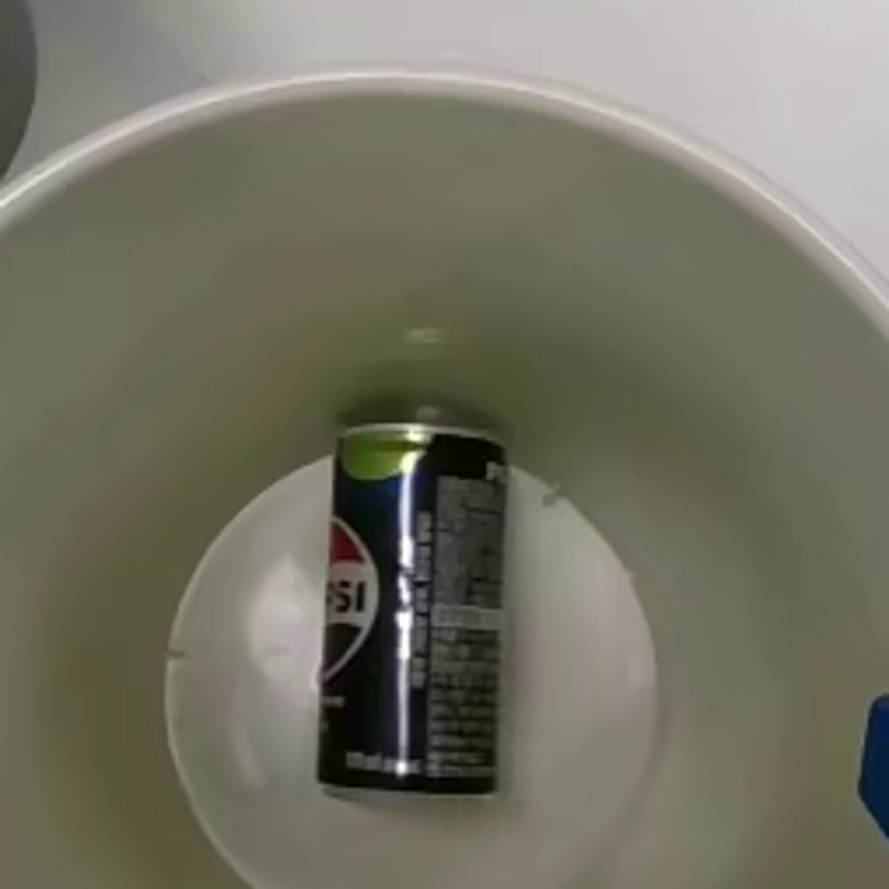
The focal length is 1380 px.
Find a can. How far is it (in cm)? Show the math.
Location: (418, 607)
Opposite edges: (325, 598), (503, 604)
Span in the image = √((503 - 325)² + (604 - 598)²) = 178 px
Actual span ≈ 4.9 cm
Distance from the camera = focal length × actual span / span in the image = 1380 × 4.9 / 178 = 38.0 cm
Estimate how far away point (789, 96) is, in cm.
45.3
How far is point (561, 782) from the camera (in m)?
0.40
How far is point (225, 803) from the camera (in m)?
0.41
